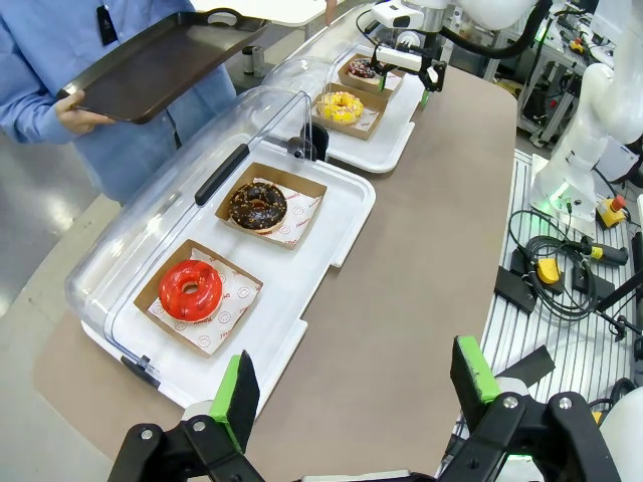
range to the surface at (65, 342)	45.0 centimeters.
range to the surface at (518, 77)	224.8 centimeters.
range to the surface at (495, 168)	71.2 centimeters.
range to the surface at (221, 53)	49.2 centimeters.
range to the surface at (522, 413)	8.3 centimeters.
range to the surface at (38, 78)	43.5 centimeters.
